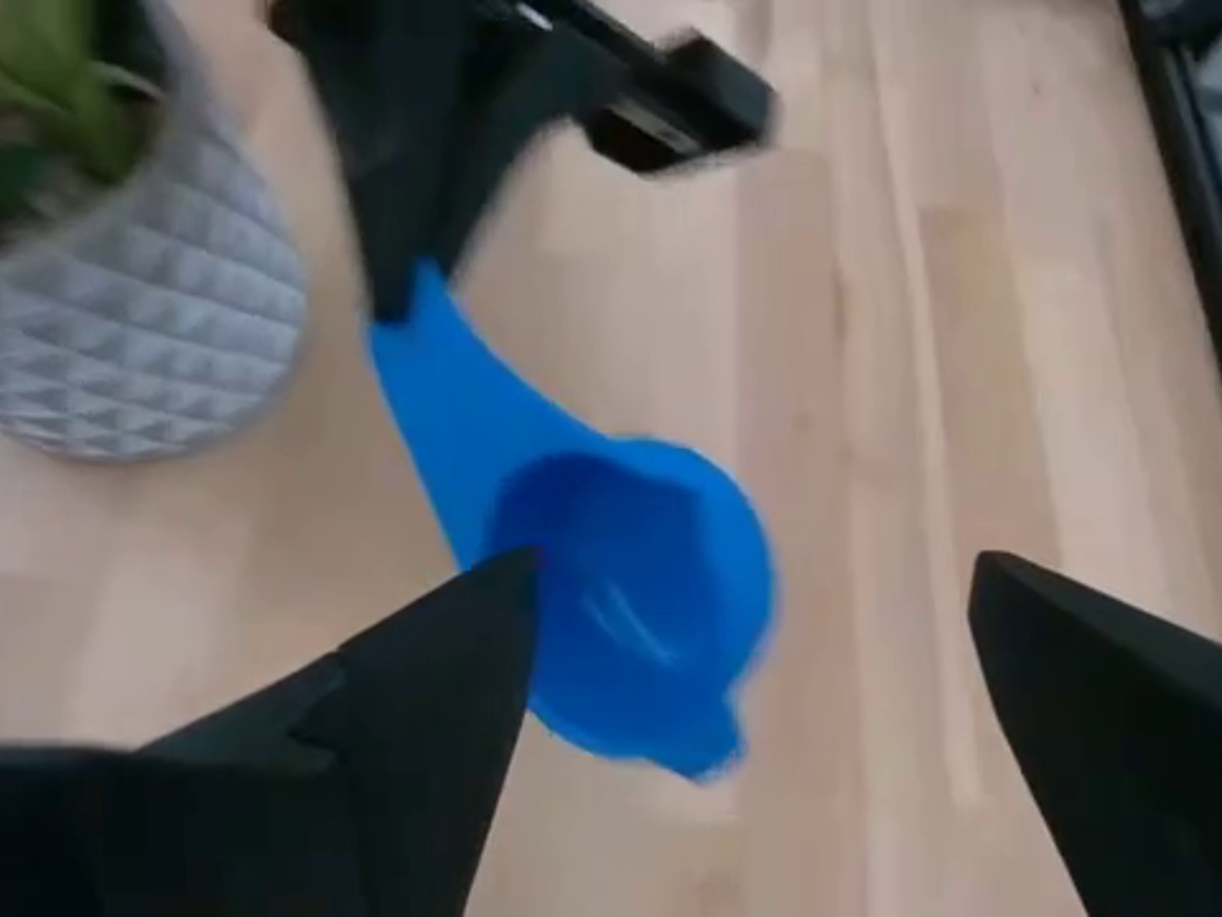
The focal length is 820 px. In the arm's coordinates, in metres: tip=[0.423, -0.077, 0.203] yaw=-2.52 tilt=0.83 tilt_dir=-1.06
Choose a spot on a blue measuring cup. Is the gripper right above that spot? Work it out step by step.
Blue measuring cup: pixel (637, 520)
Where the gripper would land: (723, 639)
Offset right in the picture ≈ -0.014 m
Offset up in the picture ≈ 0.020 m
Picture right, in the arm's axes = (cos(yaw), sin(yaw)) = (cos(-2.52), sin(-2.52)) = (-0.813, -0.582)
Picture up, in the arm's axes = (-sin(yaw), cos(yaw)) = (0.582, -0.813)
Move = offset right × picture right + offset up × picture up = -0.014 × (-0.813, -0.582) + 0.020 × (0.582, -0.813) = (0.023, -0.008) m
Goal = tip + move = (0.423, -0.077) + (0.023, -0.008) = (0.446, -0.085) m
Length of the move = √(0.023² + (-0.008)²) = 0.024 m
Lined up (within 0.02 m)? 0.024 ≥ 0.02, so no
